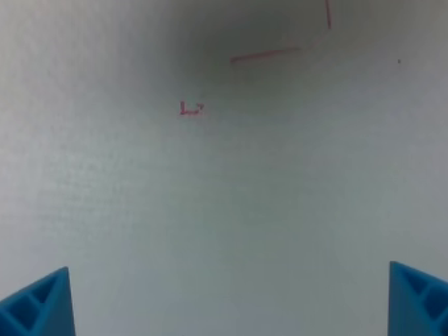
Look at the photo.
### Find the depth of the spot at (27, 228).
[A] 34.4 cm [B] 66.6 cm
A

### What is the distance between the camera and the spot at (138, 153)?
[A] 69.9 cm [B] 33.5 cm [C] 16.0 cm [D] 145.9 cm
B

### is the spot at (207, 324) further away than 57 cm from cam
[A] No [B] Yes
A

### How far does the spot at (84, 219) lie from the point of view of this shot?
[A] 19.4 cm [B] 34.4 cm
B

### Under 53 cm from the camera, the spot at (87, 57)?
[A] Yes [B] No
A

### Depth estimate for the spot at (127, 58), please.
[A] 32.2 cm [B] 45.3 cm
A

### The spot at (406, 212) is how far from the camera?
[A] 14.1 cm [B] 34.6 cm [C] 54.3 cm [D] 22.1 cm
B

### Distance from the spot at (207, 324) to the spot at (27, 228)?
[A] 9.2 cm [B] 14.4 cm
A

